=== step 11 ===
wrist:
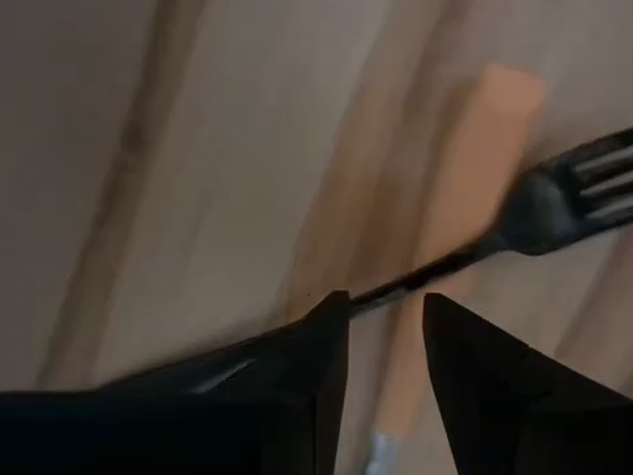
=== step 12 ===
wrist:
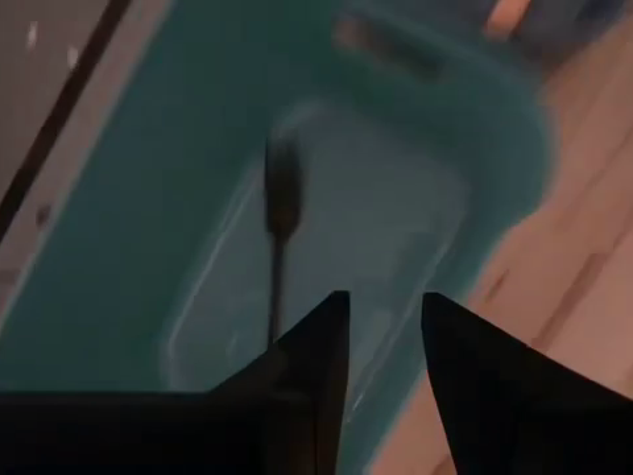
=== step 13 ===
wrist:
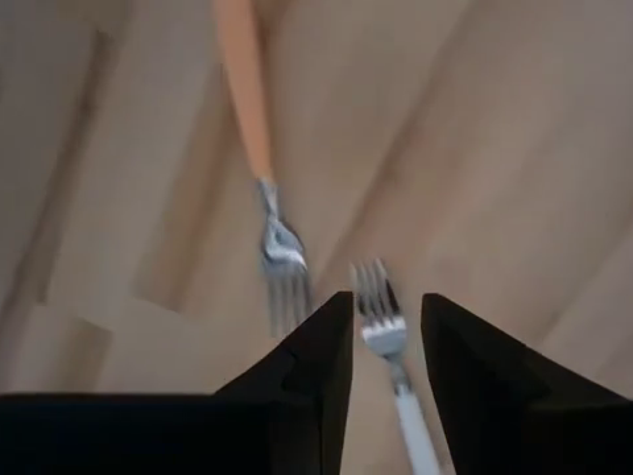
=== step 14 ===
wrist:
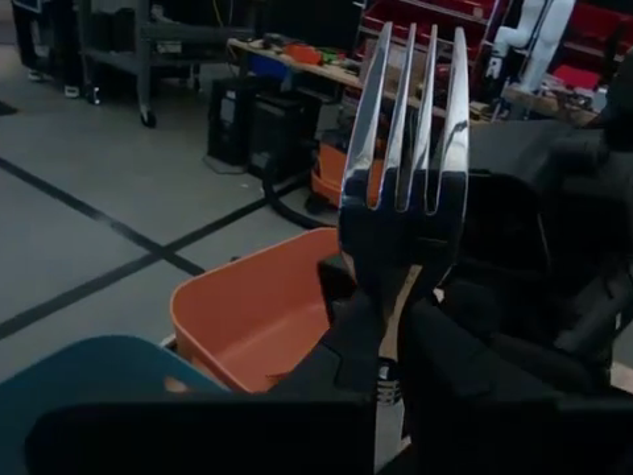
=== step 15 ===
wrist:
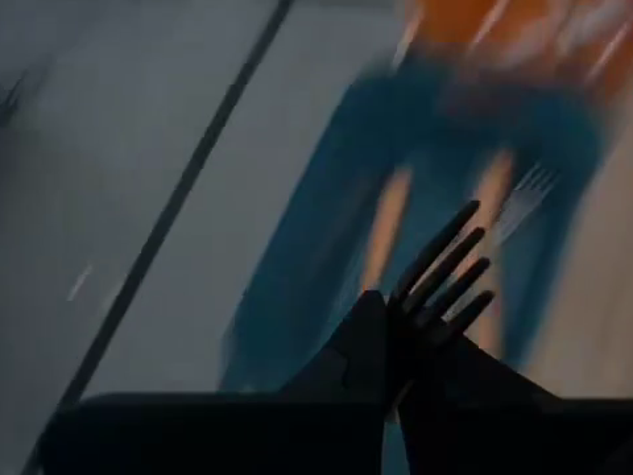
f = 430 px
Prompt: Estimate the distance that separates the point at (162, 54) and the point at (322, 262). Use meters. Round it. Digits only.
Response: 2.02

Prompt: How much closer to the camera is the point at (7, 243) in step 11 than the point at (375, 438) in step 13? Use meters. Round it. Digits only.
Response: 0.15

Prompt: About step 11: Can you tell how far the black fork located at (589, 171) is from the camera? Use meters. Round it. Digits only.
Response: 0.11

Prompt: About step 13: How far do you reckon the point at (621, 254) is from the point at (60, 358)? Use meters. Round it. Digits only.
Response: 0.33

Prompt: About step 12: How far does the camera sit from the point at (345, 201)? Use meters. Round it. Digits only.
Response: 0.29

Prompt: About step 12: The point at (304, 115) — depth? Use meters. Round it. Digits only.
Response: 0.30

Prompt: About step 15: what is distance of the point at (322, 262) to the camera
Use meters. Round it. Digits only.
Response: 0.36

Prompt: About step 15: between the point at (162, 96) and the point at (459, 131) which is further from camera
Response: point at (162, 96)

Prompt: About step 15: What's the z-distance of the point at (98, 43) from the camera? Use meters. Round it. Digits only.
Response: 2.25

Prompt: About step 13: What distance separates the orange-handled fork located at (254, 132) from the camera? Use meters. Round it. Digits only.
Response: 0.21

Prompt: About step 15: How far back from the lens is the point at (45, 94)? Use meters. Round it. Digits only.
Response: 2.22

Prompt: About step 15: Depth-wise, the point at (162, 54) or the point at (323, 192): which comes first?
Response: point at (323, 192)

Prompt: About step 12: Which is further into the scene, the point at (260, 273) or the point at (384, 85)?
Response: point at (260, 273)

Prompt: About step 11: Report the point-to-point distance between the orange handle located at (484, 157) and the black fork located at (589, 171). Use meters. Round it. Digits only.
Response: 0.03

